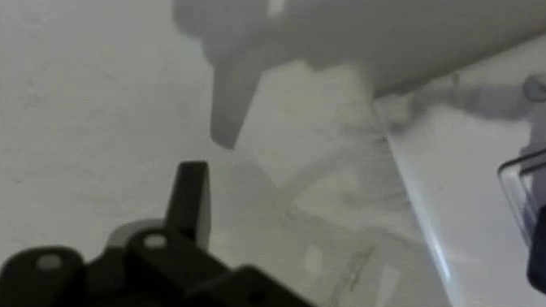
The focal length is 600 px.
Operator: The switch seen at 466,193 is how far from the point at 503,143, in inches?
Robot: 0.6 inches
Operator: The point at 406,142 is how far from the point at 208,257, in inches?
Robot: 2.6 inches
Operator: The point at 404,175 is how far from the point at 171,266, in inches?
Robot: 2.8 inches
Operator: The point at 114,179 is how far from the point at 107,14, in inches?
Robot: 2.1 inches
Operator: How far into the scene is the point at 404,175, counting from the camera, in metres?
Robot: 0.153 metres
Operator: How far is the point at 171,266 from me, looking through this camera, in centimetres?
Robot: 10.8 centimetres
